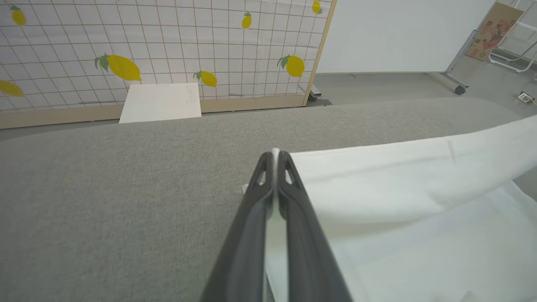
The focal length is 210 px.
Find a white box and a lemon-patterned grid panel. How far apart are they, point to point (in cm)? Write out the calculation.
White box: at (162, 101), depth ≈ 65.8 cm
Lemon-patterned grid panel: at (168, 41), depth ≈ 63.0 cm
Difference across the image ≈ 18.3 cm
Depth difference = 65.8 - 63.0 = 2.8 cm
Distance = √(difference across the image² + depth difference²) = √(18.3² + 2.8²) = 18.5 cm
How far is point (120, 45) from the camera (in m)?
0.599
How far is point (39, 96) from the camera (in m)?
0.625
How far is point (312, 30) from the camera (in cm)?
73.3
